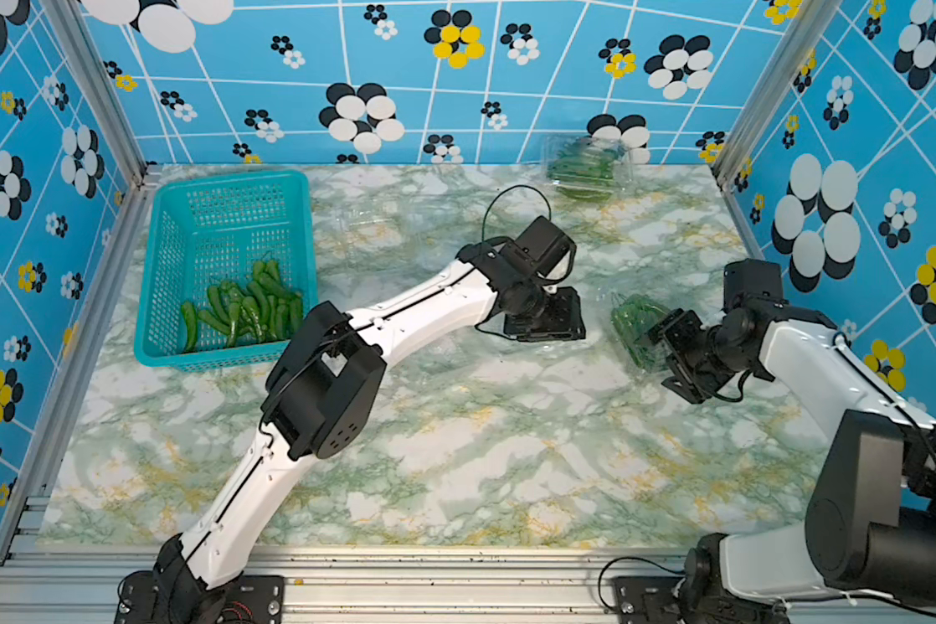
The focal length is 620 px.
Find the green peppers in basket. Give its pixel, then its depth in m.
(230, 309), 0.968 m
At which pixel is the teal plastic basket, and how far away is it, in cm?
(224, 248), 111.2 cm
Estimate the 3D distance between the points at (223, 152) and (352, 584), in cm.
81.3
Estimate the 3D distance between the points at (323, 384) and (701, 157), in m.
0.993
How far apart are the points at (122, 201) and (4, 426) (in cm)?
48.9
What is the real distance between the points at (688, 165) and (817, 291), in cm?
34.4
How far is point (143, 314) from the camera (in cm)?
90.3
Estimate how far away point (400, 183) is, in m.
1.203
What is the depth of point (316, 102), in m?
1.160
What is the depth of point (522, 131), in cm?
120.9
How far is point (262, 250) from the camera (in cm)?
110.9
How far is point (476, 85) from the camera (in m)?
1.129
